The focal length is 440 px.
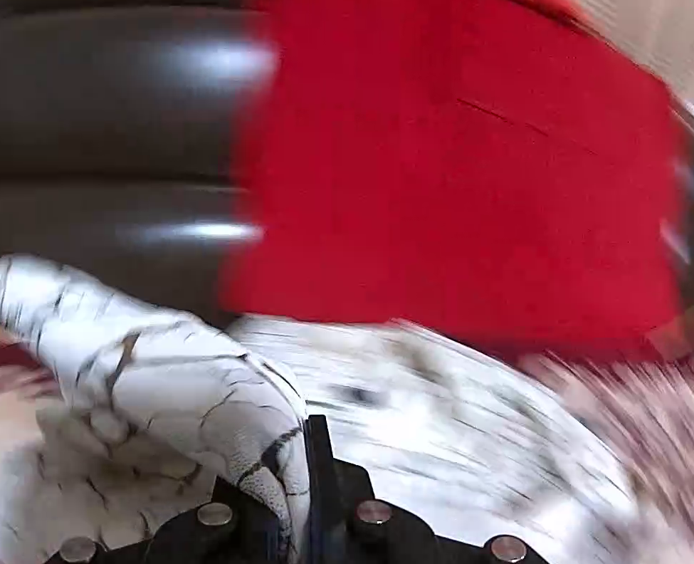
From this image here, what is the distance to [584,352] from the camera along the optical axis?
1.901 ft

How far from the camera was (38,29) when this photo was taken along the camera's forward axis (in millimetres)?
379

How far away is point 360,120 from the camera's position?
0.468m

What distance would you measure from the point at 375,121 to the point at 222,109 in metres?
0.171

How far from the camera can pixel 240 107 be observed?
451 mm

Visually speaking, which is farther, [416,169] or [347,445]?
[416,169]

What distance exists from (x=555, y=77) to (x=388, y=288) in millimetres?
393

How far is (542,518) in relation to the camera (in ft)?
1.032

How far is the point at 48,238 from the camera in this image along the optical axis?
389 millimetres

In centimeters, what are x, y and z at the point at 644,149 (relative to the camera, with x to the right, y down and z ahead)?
(50.8, -22.7, 58.9)

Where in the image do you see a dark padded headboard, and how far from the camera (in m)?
[87,110], 0.412 m

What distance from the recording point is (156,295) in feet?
1.402

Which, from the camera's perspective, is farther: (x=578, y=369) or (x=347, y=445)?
(x=578, y=369)

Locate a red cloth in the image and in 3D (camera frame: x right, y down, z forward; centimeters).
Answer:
(443, 146), at (11.9, -16.2, 50.0)

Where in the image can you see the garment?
(144, 367)

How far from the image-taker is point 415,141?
0.488 m

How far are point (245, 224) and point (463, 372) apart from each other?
26.9 cm

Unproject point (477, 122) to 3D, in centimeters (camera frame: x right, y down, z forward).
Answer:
(16.8, -20.1, 51.0)

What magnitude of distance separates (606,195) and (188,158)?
1.930 feet
